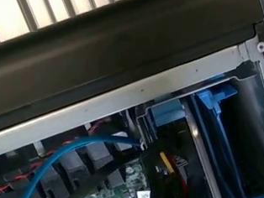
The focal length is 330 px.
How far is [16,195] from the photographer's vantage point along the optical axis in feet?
0.844

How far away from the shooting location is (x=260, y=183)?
217 mm

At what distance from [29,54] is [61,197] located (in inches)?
5.54

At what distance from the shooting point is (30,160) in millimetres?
234

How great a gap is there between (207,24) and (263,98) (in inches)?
2.89

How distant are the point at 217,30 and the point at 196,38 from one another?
11 millimetres

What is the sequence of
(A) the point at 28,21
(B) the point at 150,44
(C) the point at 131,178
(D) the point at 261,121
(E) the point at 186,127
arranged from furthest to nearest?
(C) the point at 131,178, (A) the point at 28,21, (D) the point at 261,121, (E) the point at 186,127, (B) the point at 150,44

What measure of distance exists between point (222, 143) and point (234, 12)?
0.306 ft

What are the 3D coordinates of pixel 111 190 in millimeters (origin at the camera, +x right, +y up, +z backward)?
(-20, -91, -345)

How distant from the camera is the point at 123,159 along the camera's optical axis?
0.789 feet

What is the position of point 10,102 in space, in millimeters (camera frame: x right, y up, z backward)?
(-56, -1, -158)

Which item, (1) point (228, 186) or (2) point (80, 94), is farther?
(1) point (228, 186)

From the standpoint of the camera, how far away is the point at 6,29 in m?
0.319

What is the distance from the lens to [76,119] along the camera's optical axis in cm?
16.3

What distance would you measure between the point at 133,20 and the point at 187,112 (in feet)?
0.205

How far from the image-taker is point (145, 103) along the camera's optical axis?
0.181 meters

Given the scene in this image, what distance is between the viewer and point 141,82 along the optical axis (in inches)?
6.25

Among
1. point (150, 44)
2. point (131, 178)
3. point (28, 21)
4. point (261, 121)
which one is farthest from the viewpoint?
point (131, 178)

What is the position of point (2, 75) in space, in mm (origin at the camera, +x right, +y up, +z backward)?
(-59, 11, -156)

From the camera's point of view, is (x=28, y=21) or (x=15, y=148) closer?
(x=15, y=148)

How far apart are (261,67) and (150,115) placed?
63 mm

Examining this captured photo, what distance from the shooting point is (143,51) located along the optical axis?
153 millimetres
